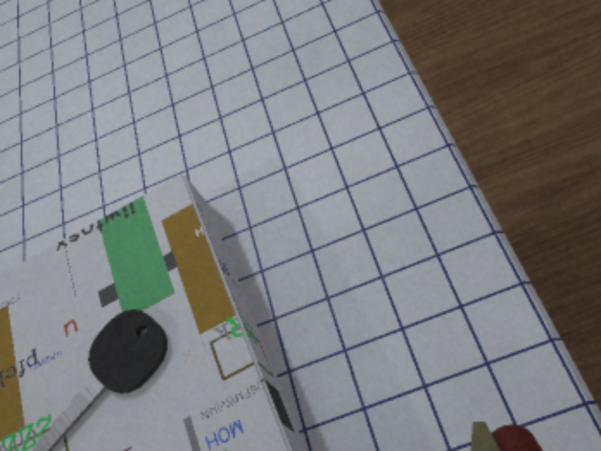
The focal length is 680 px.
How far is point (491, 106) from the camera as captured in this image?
1.066 meters

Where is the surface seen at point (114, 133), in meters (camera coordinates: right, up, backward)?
(-0.086, 0.042, -0.311)

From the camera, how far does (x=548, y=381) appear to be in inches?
7.98

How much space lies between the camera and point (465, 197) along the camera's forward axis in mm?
240

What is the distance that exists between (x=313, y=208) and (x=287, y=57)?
0.265 feet

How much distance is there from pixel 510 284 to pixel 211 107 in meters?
0.150

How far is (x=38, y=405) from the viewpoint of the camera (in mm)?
226

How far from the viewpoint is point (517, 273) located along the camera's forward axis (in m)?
0.221

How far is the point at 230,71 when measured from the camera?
1.007 ft

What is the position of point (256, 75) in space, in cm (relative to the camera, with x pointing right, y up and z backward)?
(-2.0, 6.7, -30.1)

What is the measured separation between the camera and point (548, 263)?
0.919 metres

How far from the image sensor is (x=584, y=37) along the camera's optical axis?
1.076 meters
